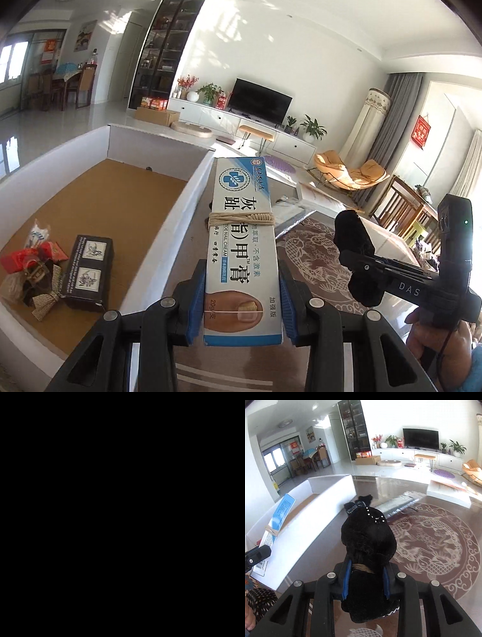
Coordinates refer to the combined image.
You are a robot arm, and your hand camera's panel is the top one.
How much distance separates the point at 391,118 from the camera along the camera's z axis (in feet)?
6.917

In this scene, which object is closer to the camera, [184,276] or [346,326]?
[346,326]

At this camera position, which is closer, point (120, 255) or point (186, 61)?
point (120, 255)

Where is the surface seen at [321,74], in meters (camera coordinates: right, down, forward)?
(1.255, -1.946, 2.503)

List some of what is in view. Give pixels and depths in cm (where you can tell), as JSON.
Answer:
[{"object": "burlap bow", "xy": [48, 302]}, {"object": "shallow white cardboard tray", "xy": [168, 204]}, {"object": "matte black rectangular box", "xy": [86, 275], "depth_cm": 16.7}, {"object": "tan rubber band", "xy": [242, 220]}]

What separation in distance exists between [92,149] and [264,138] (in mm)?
2406

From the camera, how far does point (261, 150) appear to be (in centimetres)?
285.5

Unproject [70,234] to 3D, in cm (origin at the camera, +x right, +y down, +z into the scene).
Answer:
(-28.9, 5.6, 23.5)

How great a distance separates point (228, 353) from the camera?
0.613 ft

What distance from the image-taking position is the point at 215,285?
0.094m

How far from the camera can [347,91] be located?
2.526m

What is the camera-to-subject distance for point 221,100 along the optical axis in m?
2.764

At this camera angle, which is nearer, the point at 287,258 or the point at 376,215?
the point at 287,258

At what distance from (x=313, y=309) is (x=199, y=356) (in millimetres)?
194

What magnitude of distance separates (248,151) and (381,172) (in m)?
1.819

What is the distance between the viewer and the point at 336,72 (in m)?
2.441

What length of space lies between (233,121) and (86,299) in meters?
2.952

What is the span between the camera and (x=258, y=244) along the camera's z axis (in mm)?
112
